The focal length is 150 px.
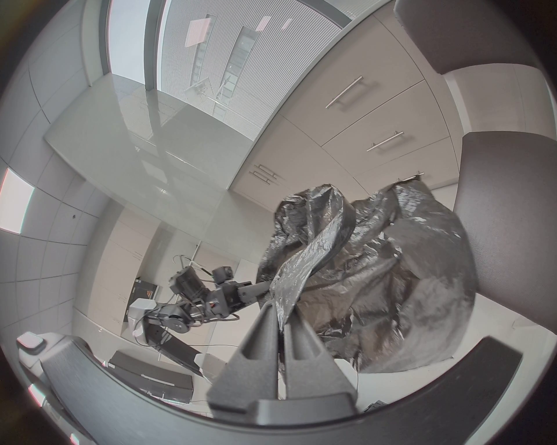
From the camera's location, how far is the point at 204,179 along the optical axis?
3.482ft

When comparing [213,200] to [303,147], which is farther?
[213,200]

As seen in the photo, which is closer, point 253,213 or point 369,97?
point 369,97

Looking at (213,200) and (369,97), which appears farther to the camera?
(213,200)

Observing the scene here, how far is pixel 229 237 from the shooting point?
1.094m

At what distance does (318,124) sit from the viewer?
0.481 metres

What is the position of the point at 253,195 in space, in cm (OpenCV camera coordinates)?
(-19.5, -21.6, 114.1)

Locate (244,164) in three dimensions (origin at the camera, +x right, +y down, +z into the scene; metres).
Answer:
(-0.203, -0.341, 0.833)

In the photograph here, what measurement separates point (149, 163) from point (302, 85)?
1148 millimetres

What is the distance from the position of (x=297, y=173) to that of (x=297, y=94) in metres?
0.412

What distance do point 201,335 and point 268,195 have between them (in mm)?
2469

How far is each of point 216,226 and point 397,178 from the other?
113.1 cm

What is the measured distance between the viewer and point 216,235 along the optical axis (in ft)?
3.435

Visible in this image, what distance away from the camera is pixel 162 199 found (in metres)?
0.881

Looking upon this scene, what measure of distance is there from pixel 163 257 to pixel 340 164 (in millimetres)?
2854

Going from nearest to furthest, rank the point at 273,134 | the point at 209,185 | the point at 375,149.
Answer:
the point at 375,149, the point at 273,134, the point at 209,185

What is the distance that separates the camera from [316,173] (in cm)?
72.5

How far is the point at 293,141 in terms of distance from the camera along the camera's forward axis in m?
0.592

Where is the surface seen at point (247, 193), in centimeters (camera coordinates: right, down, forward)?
(-24.8, -23.1, 114.5)

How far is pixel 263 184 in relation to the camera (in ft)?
3.173

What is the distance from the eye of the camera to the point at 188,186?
99.4 cm

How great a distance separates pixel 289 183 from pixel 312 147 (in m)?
0.309

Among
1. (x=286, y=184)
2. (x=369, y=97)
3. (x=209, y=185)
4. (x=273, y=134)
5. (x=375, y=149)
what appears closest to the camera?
(x=369, y=97)
